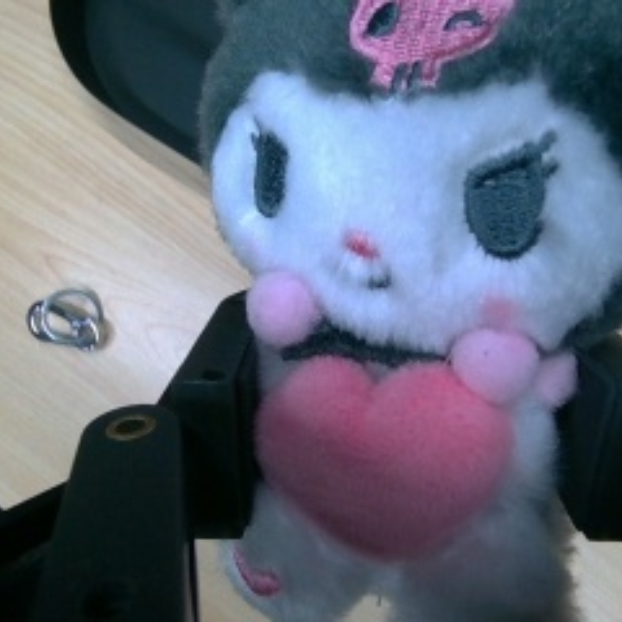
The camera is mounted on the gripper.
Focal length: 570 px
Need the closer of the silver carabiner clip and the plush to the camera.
the plush

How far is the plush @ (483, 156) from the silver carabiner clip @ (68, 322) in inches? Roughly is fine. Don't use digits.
twelve inches

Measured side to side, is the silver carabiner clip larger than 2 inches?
no

